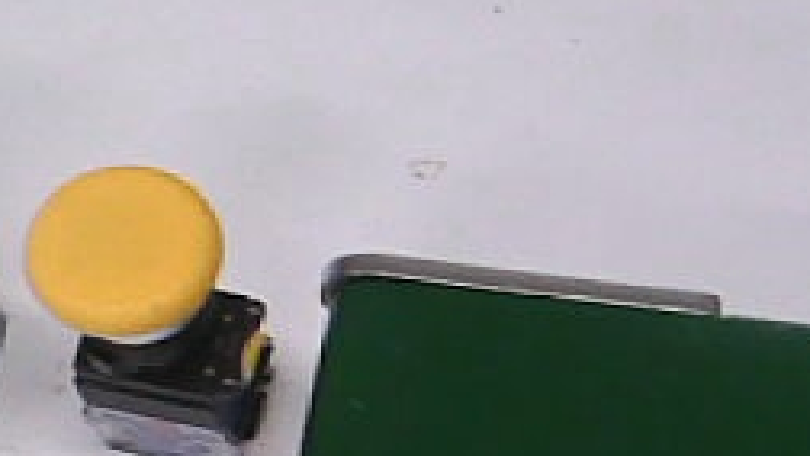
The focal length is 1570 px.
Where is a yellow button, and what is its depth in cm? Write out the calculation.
Pixel: (126, 239)
Edge pixels: (27, 253), (220, 253)
Apparent span = 220 - 27 = 193 px
Physical span ≈ 3.8 cm
Distance from the camera = focal length · physical span / apparent span = 1570 · 3.8 / 193 = 30.9 cm
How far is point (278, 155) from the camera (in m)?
0.416
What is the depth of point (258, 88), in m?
0.425
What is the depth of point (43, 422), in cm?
38.1
